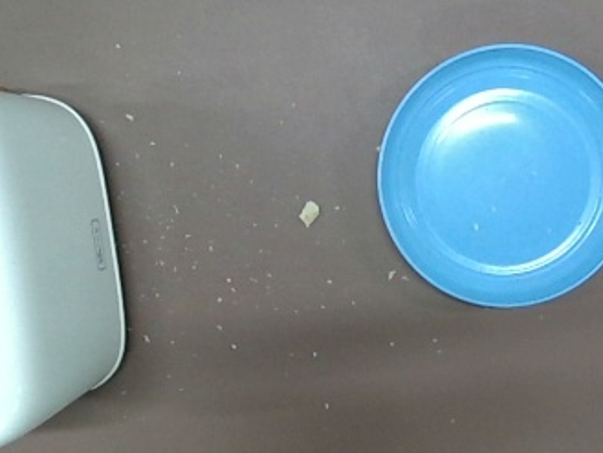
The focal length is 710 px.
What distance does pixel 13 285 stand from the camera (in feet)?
1.438

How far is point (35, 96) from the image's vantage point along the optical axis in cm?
57.9

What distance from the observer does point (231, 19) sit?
0.561 m

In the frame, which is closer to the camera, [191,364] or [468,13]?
[468,13]

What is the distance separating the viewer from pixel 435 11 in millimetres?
543

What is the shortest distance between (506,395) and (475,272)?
4.24 inches

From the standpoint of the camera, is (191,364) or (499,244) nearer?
(499,244)

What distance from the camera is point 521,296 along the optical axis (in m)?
0.538

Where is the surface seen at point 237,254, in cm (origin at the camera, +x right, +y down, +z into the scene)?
(-4.9, 2.2, 57.7)

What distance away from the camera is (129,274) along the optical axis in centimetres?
58.8

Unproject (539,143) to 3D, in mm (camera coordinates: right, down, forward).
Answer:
(184, -64, 532)

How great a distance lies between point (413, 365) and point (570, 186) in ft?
0.625

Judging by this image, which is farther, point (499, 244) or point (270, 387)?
point (270, 387)

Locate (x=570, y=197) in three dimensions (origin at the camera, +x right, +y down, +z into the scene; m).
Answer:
(0.210, -0.023, 0.532)

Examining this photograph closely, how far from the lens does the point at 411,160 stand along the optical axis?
1.776ft

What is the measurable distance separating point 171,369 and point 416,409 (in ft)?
0.663

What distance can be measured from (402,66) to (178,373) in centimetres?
30.3

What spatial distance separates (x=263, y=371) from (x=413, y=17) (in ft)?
1.000

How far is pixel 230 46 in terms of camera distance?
22.18 inches

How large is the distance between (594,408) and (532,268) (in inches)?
5.16

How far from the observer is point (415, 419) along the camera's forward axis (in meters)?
0.572
